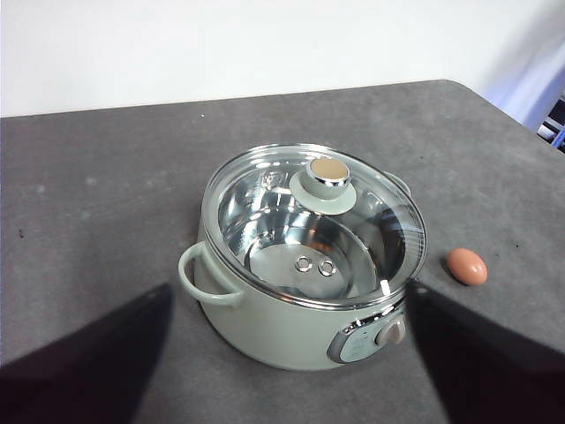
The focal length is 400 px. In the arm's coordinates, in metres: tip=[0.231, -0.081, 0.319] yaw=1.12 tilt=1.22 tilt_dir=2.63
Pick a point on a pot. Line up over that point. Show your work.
Pot: pixel (306, 253)
Where the gripper would land: below the picture
Gap right in the picture ≈ 0.070 m
Gap up in the picture ≈ 0.289 m
Picture right, in the arm's axes = (cos(yaw), sin(yaw)) = (cos(1.12), sin(1.12)) = (0.436, 0.900)
Picture up, in the arm's axes = (-sin(yaw), cos(yaw)) = (-0.900, 0.436)
Move = gap right × picture right + gap up × picture up = 0.070 × (0.436, 0.900) + 0.289 × (-0.900, 0.436) = (-0.230, 0.189) m
New position = tip + move = (0.231, -0.081) + (-0.230, 0.189) = (0.001, 0.108) m
Distance to move = √((-0.230)² + 0.189²) = 0.298 m
Lined up to begin with (within 0.02 m)? 0.298 ≥ 0.02, so no
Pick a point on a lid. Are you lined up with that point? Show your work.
Lid: pixel (309, 223)
Where the gripper would land: below the picture
Gap right in the picture ≈ 0.068 m
Gap up in the picture ≈ 0.313 m
Picture right, in the arm's axes = (cos(yaw), sin(yaw)) = (cos(1.12), sin(1.12)) = (0.436, 0.900)
Picture up, in the arm's axes = (-sin(yaw), cos(yaw)) = (-0.900, 0.436)
Move = gap right × picture right + gap up × picture up = 0.068 × (0.436, 0.900) + 0.313 × (-0.900, 0.436) = (-0.252, 0.198) m
New position = tip + move = (0.231, -0.081) + (-0.252, 0.198) = (-0.021, 0.117) m
Distance to move = √((-0.252)² + 0.198²) = 0.320 m
Lined up (within 0.02 m)? 0.320 ≥ 0.02, so no
